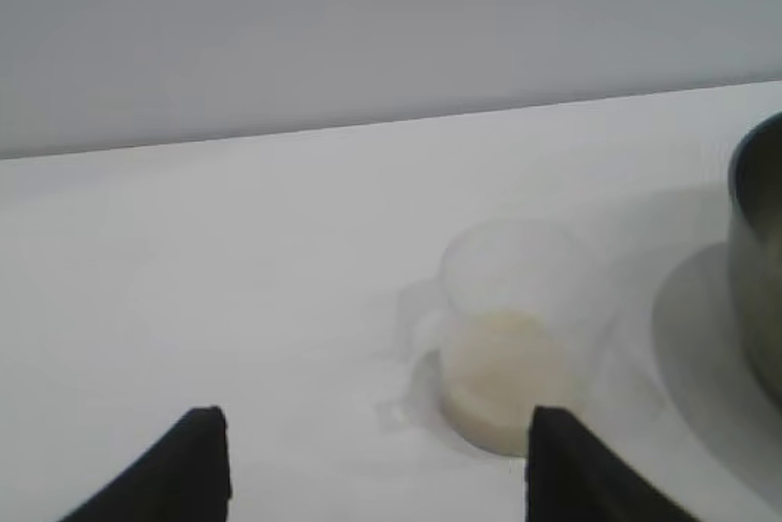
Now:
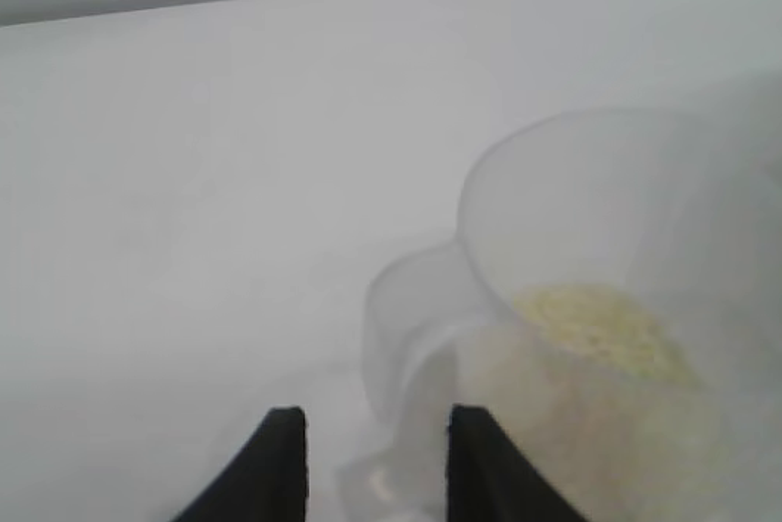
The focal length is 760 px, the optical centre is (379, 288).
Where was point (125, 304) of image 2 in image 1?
[247, 318]
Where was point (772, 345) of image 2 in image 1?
[630, 346]
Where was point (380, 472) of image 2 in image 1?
[399, 407]
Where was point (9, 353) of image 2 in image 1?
[183, 344]
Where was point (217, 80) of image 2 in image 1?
[292, 182]
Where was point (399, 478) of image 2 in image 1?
[409, 410]
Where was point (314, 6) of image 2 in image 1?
[354, 131]
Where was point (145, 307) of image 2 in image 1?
[259, 320]
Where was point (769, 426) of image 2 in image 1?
[620, 388]
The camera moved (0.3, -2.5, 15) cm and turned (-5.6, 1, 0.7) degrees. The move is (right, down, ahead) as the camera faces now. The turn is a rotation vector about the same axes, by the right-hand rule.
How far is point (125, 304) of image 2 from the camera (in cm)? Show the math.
Same point in image 1: (247, 318)
Lens distortion: small
Corrected for the turn = (247, 318) rotated by (5.6, -1, -0.7) degrees = (233, 245)
Disparity in x = 233 - 125 = 108 px
Pixels from centre = 233 - 379 = -146 px
Depth = (focal length * move right - pixels from centre * move ahead) / disparity = (760 * 0.3 - (-146) * 15) / 108 = (228 - (-2190)) / 108 = 2418 / 108 = 22.4 cm
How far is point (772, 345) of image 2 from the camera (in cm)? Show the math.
Same point in image 1: (630, 346)
Lens distortion: small
Corrected for the turn = (630, 346) rotated by (5.6, -1, -0.7) degrees = (615, 269)
Disparity in x = 615 - 772 = -157 px
Pixels from centre = 615 - 379 = 236 px
Depth = (focal length * move right - pixels from centre * move ahead) / disparity = (760 * 0.3 - 236 * 15) / (-157) = (228 - 3540) / (-157) = -3312 / (-157) = 21.1 cm
